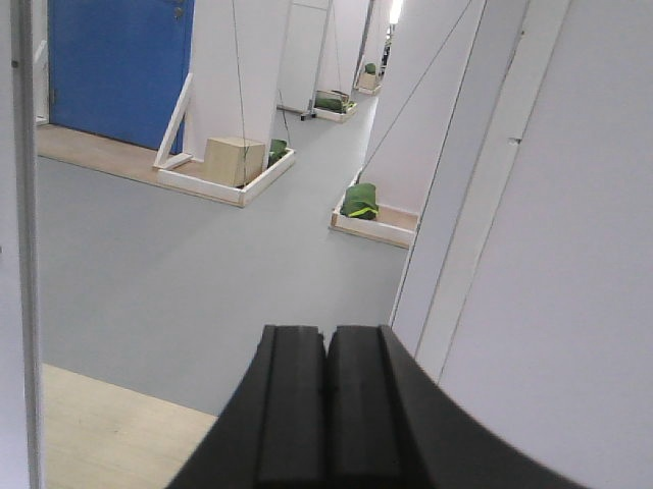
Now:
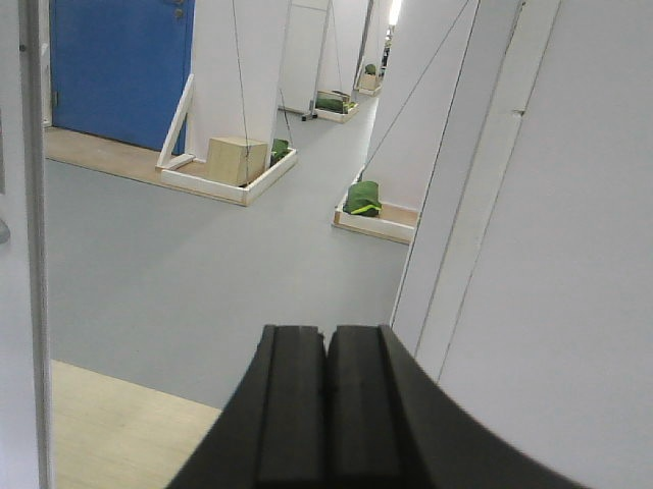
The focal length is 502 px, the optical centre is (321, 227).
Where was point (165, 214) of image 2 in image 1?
[162, 215]
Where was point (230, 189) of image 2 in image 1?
[227, 190]
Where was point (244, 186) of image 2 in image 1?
[241, 187]
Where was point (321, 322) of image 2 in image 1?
[320, 323]
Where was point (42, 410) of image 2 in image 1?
[32, 425]
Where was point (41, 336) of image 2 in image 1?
[31, 352]
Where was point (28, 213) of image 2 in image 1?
[18, 230]
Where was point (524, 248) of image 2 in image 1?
[521, 274]
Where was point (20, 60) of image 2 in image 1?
[13, 76]
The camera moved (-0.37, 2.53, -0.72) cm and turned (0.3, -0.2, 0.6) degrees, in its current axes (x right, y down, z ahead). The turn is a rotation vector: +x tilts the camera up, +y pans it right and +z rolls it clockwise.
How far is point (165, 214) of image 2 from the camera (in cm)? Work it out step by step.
Same point in image 1: (162, 215)
Lens distortion: small
With the camera's turn undone = (162, 215) rotated by (-0.3, 0.2, -0.6) degrees = (164, 219)
Parallax in y = 219 - 214 = 5 px, too small to triangulate
Depth ≈ 260.2 cm
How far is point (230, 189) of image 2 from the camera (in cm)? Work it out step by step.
Same point in image 1: (227, 190)
Lens distortion: small
With the camera's turn undone = (227, 190) rotated by (-0.3, 0.2, -0.6) degrees = (228, 194)
Parallax in y = 194 - 189 = 5 px, too small to triangulate
Depth ≈ 289.6 cm
